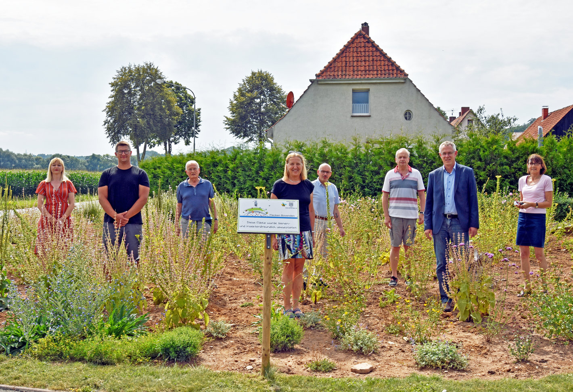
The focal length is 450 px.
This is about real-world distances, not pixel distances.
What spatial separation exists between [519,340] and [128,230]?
472cm

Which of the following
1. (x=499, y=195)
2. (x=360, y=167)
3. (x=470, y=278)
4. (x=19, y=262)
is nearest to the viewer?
(x=470, y=278)

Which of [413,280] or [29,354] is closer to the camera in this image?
[29,354]

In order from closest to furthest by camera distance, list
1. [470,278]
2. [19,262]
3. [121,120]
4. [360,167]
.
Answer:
[470,278] → [19,262] → [360,167] → [121,120]

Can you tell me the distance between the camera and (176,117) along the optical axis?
4672 centimetres

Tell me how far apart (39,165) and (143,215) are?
256 feet

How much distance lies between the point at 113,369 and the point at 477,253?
3.96 meters

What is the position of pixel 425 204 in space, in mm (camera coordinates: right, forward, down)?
(1745, 5684, 104)

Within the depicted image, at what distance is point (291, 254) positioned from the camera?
16.2 feet

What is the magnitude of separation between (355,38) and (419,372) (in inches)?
853

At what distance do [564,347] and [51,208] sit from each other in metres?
6.72

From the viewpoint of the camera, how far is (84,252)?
5.06 m

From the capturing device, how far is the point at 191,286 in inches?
189

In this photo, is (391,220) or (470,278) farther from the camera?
(391,220)

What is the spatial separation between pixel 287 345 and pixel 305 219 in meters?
1.38

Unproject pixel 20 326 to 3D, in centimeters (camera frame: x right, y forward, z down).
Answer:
(-260, 443, 128)

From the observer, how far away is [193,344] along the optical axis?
4.09 metres

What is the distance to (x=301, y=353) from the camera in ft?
14.1

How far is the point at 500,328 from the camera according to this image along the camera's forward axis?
457 cm

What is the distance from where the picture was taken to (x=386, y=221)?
6426 mm

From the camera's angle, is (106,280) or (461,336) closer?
(461,336)

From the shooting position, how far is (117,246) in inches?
225

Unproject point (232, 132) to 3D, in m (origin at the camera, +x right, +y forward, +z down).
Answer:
(-5.96, 49.75, -6.98)
